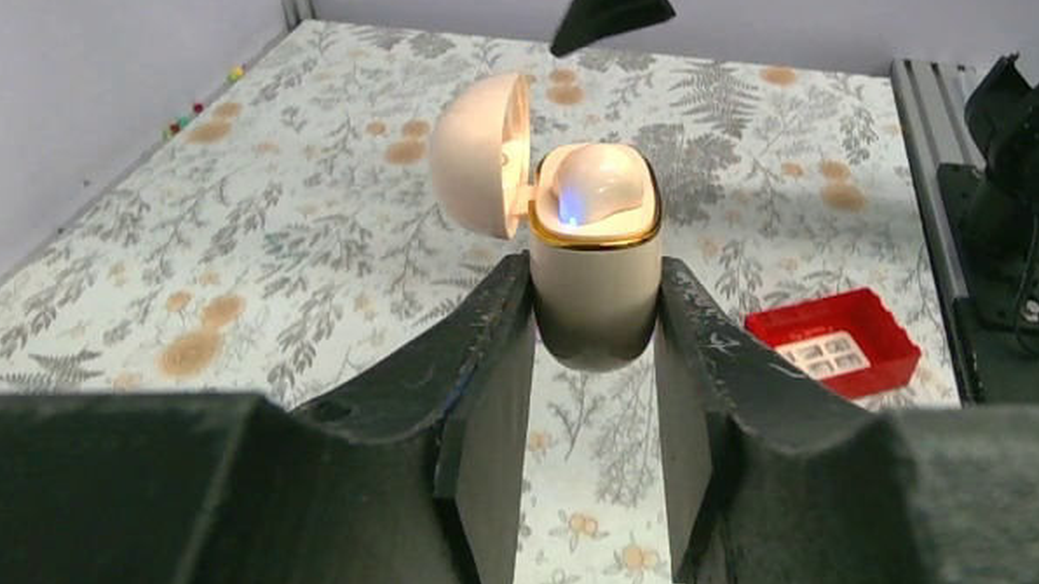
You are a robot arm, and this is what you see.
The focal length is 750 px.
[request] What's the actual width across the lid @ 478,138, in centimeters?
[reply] 1.6
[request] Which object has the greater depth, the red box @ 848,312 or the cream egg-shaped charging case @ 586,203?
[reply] red box
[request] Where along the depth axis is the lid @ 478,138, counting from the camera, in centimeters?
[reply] 11.6
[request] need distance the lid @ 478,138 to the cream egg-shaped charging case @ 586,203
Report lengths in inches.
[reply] 0.8
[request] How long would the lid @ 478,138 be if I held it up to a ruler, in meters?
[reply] 0.025
